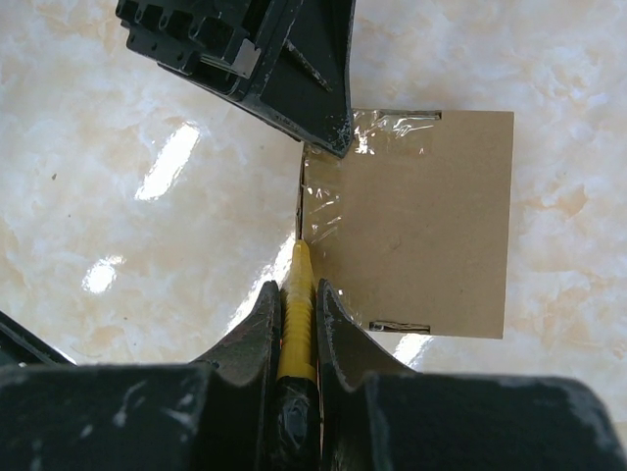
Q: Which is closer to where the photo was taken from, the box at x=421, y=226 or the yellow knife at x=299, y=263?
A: the yellow knife
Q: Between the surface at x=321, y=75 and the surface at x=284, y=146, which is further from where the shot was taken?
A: the surface at x=284, y=146
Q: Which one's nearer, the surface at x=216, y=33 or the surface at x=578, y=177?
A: the surface at x=216, y=33
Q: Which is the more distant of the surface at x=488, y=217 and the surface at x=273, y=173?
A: the surface at x=273, y=173
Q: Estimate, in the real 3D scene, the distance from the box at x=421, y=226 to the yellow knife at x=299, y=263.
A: about 7.0 centimeters
